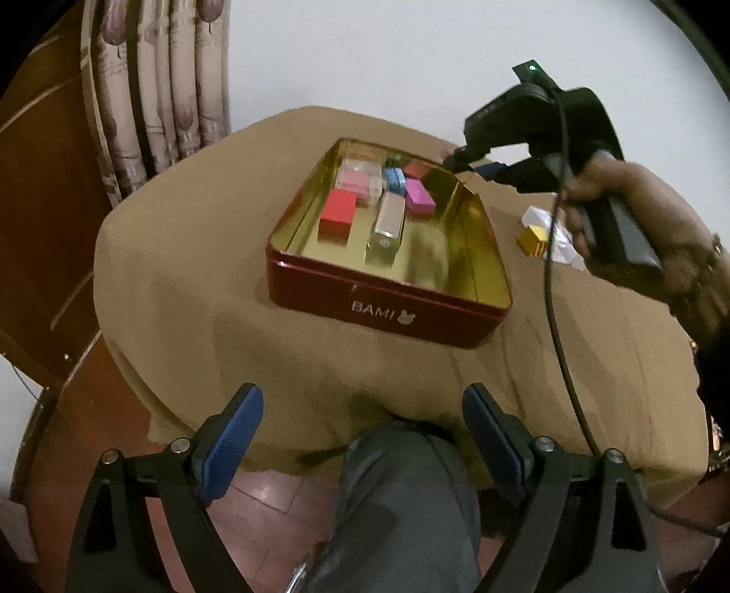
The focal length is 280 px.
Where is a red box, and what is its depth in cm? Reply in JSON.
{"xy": [337, 220], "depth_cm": 26.1}
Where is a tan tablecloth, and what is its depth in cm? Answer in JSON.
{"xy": [182, 292], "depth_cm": 21.2}
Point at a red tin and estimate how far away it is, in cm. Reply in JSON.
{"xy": [388, 314], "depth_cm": 20.1}
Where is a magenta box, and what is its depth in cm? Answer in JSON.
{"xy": [419, 196], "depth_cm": 31.5}
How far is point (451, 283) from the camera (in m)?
0.267
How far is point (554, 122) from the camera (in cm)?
13.0
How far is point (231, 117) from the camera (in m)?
0.664
